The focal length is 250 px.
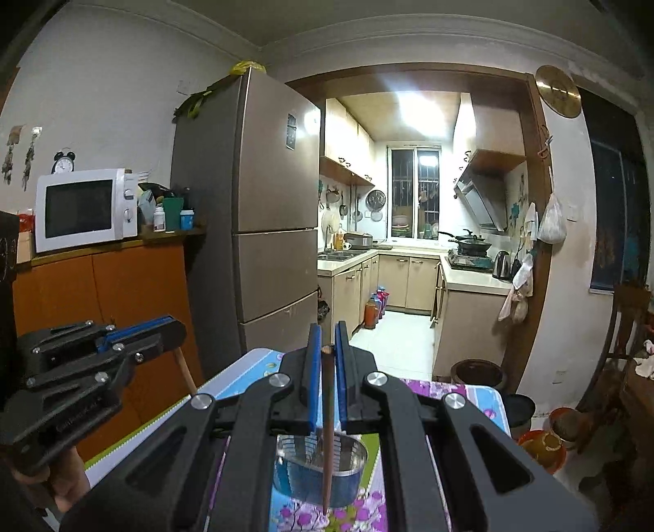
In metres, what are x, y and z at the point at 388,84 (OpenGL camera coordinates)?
(0.385, 1.189, -1.252)

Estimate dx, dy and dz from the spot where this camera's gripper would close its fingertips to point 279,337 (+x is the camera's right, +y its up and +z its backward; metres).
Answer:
(-0.228, -0.269, -0.992)

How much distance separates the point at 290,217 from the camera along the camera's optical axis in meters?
1.109

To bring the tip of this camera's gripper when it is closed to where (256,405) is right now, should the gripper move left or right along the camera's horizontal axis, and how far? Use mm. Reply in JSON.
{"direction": "left", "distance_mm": 23}

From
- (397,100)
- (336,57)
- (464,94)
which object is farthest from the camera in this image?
(397,100)

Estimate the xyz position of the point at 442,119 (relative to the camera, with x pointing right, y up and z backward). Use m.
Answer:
(1.239, 1.634, -2.153)

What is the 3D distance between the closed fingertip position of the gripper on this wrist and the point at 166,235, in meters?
0.892

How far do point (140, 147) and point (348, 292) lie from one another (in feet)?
6.063

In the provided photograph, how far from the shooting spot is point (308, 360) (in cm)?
9.0

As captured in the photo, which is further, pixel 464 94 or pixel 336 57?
pixel 464 94

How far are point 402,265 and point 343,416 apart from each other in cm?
306.0

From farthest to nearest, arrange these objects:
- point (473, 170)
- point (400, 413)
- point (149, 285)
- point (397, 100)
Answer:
point (397, 100), point (473, 170), point (149, 285), point (400, 413)

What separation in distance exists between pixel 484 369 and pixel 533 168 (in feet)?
4.300

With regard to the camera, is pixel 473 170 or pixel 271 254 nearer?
pixel 271 254

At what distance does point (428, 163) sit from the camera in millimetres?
3123

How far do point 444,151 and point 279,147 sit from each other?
2.905 meters

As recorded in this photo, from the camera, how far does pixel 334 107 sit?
1926 mm

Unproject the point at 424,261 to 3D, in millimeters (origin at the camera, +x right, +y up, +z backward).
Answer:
(1153, 110, -2877)

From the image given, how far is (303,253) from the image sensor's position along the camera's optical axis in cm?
123.8

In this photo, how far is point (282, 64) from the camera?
4.421 feet

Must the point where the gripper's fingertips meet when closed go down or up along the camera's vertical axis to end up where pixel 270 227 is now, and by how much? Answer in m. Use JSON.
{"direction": "up", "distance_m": 0.213}

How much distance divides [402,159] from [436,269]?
165.1cm

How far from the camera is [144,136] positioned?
87.8 cm

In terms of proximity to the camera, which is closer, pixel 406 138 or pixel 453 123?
pixel 453 123

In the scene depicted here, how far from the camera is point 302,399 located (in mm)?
72

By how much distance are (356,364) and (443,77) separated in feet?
5.453

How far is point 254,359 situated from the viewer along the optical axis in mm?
723
